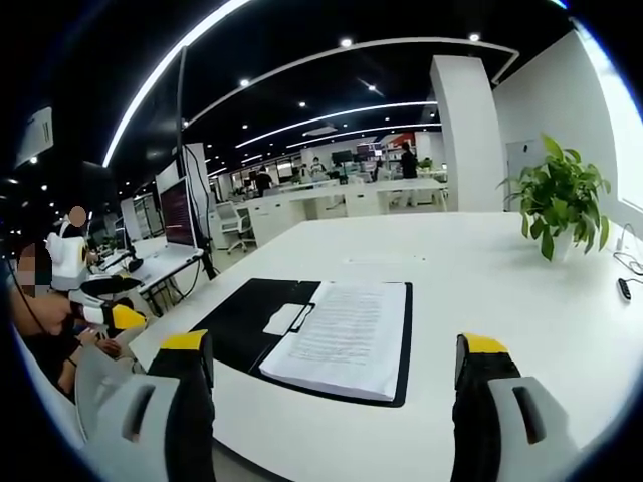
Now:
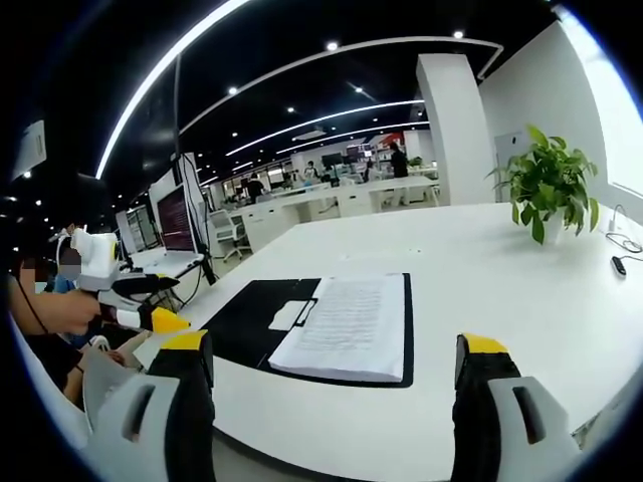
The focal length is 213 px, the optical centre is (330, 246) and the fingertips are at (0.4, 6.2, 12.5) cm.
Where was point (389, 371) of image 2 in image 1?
[381, 389]
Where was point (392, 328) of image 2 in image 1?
[388, 343]
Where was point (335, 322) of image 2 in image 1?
[330, 332]
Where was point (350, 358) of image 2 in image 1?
[343, 372]
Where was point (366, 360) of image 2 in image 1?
[359, 376]
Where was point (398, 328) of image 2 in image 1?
[395, 343]
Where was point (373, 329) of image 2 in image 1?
[369, 343]
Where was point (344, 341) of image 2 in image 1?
[338, 353]
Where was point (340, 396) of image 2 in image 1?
[331, 411]
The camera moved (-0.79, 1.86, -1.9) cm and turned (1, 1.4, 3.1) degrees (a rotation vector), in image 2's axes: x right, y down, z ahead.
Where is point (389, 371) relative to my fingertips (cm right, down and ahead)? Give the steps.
Match in image 1: (381, 389)
Lens distortion: too large to triangulate
Depth by eye ~ 24.8 cm
Right of the camera ~ 8.1 cm
Down from the camera ~ 17.2 cm
From the fingertips = (right, down, depth) - fingertips = (8.1, 17.2, 24.8) - (0.4, 6.2, 12.5) = (7.7, 11.0, 12.3) cm
Between the fingers? no
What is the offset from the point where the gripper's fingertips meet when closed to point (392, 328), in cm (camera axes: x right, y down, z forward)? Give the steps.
Match in image 1: (388, 343)
Lens distortion: too large to triangulate
Depth by eye ~ 32.9 cm
Right of the camera ~ 10.4 cm
Down from the camera ~ 13.9 cm
From the fingertips = (right, down, depth) - fingertips = (10.4, 13.9, 32.9) - (0.4, 6.2, 12.5) = (10.0, 7.7, 20.4) cm
Between the fingers? no
